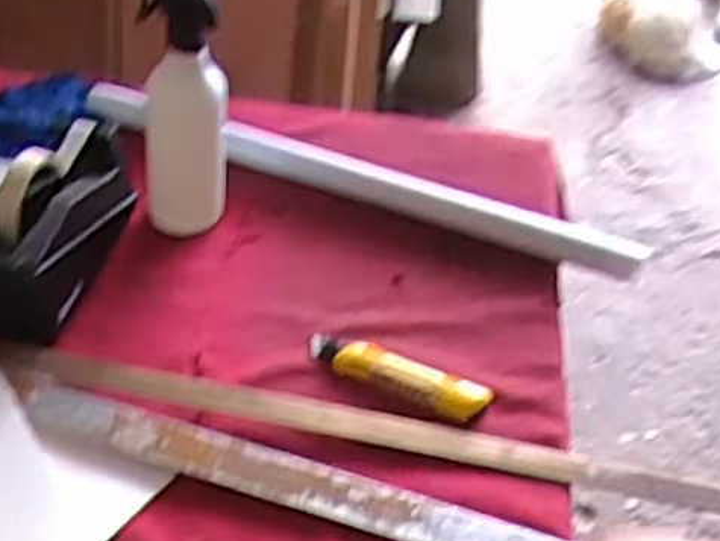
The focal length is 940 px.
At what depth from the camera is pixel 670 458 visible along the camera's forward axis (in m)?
1.699

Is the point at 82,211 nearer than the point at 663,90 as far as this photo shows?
Yes

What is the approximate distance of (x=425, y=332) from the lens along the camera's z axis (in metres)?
0.816

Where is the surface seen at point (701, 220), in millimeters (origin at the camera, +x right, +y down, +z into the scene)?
(817, -117, 2285)

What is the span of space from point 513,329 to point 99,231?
0.375 meters

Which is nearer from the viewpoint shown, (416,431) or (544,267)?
(416,431)

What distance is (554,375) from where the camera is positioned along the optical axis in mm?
786

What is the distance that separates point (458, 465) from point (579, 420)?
111.6cm

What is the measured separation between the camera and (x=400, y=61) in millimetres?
2552

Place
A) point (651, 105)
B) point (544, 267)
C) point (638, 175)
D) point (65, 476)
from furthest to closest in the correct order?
point (651, 105), point (638, 175), point (544, 267), point (65, 476)

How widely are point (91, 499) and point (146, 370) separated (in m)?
0.125

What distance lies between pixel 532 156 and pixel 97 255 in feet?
1.547

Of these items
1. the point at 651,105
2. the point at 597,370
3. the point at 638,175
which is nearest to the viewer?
the point at 597,370

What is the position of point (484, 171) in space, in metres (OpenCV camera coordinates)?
(0.130, -0.102, 1.000)

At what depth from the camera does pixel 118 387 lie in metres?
0.726

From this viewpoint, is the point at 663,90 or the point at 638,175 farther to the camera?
the point at 663,90

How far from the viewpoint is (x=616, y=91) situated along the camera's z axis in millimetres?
2731

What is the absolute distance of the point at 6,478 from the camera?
0.651 meters

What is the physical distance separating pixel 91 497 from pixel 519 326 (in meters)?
0.395

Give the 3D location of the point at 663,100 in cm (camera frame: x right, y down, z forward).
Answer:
(86.2, -47.8, 274.1)

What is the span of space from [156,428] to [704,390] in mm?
1437

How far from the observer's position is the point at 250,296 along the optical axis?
82.6cm

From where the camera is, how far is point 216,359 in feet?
2.536
